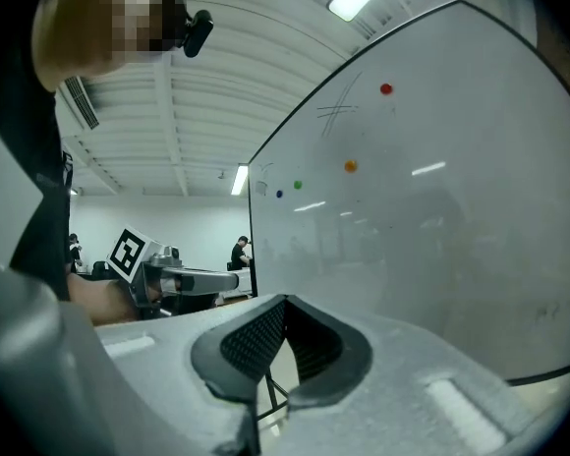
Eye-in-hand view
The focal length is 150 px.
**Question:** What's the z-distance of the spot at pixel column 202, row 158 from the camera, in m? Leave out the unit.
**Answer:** 2.443

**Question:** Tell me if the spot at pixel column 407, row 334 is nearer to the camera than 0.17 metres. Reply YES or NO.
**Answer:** NO

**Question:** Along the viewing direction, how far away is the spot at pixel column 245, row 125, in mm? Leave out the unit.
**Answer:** 1836

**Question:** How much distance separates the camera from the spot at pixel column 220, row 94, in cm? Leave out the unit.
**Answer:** 129.7

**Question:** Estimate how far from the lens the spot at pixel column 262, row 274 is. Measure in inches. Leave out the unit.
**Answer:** 27.2

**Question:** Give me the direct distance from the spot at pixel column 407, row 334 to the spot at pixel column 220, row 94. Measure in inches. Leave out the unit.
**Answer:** 91.2

